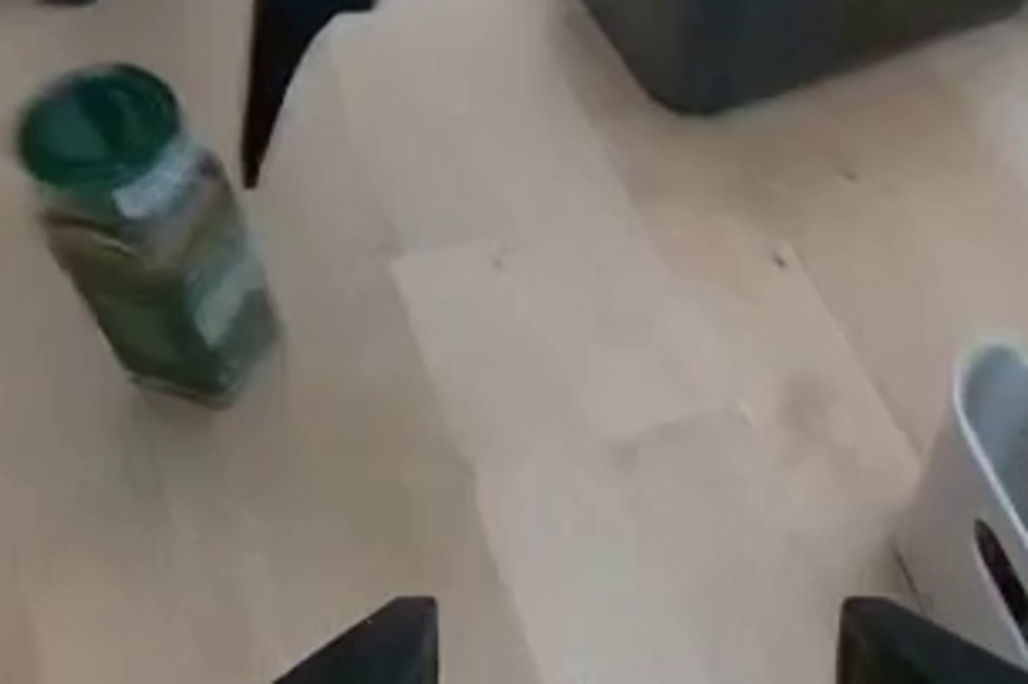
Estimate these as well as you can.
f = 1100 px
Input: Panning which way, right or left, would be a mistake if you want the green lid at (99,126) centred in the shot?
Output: Right
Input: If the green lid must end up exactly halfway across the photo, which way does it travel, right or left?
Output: Right
